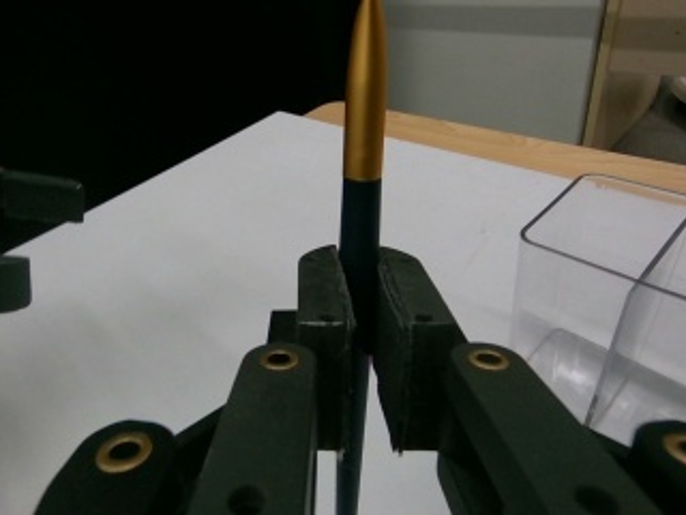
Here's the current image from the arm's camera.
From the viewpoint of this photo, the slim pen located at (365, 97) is 86 millimeters away.
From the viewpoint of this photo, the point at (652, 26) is 1162 millimeters away.
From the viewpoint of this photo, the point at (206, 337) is 309 millimeters away.
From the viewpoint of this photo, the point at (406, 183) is 426 millimeters away.
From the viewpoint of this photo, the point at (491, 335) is 278 millimeters away.
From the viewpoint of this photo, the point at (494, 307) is 295 millimeters away.
